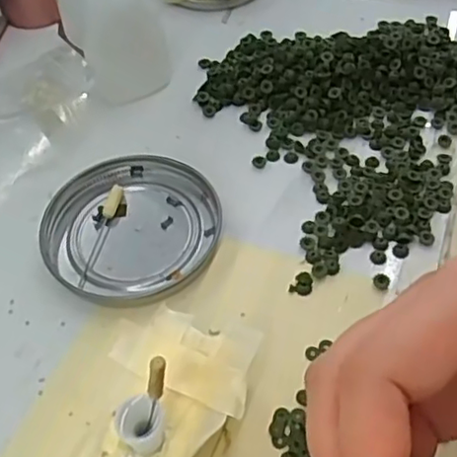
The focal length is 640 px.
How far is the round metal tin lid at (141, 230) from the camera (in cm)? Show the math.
Edges: (38, 230), (222, 230)
Actual size ≈ 8.5 cm
Size in pixels = 222 - 38 = 184 px
Depth = focal length × actual size / size in pixels = 640 × 8.5 / 184 = 29.6 cm
